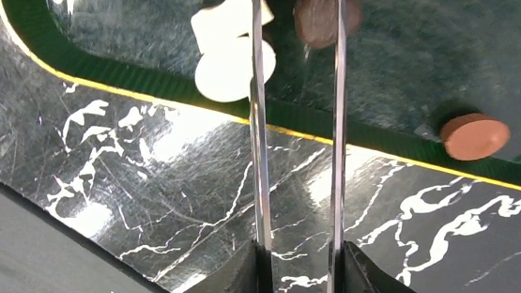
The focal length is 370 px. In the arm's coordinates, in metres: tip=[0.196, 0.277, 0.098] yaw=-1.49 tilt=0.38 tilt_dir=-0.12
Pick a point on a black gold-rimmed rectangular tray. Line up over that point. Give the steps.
Black gold-rimmed rectangular tray: at (447, 40)
Where the gripper would land: (289, 161)
Gap right in the picture ≈ 0.086 m
Gap up in the picture ≈ 0.069 m
Picture right, in the arm's axes = (cos(yaw), sin(yaw)) = (cos(-1.49), sin(-1.49)) = (0.081, -0.997)
Picture up, in the arm's axes = (-sin(yaw), cos(yaw)) = (0.997, 0.081)
Move = gap right × picture right + gap up × picture up = 0.086 × (0.081, -0.997) + 0.069 × (0.997, 0.081) = (0.076, -0.080) m
Target = tip + move = (0.196, 0.277) + (0.076, -0.080) = (0.272, 0.197) m
Distance to move = √(0.076² + (-0.080)²) = 0.110 m
Already lined up (within 0.02 m)? 0.110 ≥ 0.02, so no
